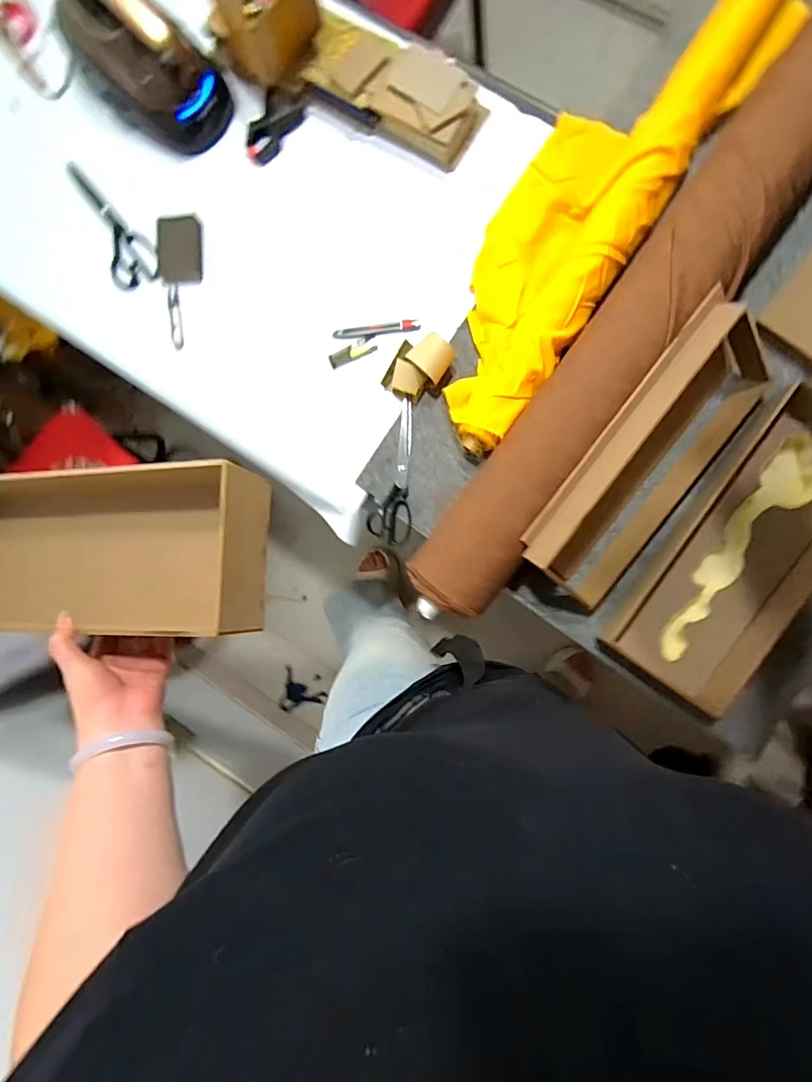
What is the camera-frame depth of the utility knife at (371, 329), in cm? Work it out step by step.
Opposite edges: (332, 337), (420, 324)
Actual size parallel to the image plane ≈ 14.2 cm
Apparent size = sqrt((420 - 332)^2 + (337 - 324)^2) = 89 px
Focal length ≈ 480 px
Depth = focal length * actual size / apparent size = 480 * 14.2 / 89 = 76.6 cm
